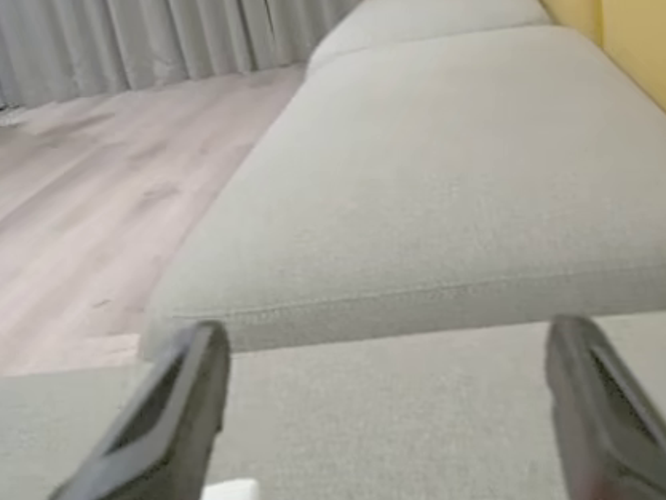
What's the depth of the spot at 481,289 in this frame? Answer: 0.619 metres
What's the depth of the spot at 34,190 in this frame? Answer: 2.499 metres
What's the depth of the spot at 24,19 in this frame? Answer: 3.930 metres
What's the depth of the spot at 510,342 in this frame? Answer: 0.450 metres
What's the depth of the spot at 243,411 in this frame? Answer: 0.427 metres
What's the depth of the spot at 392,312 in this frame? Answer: 0.632 metres
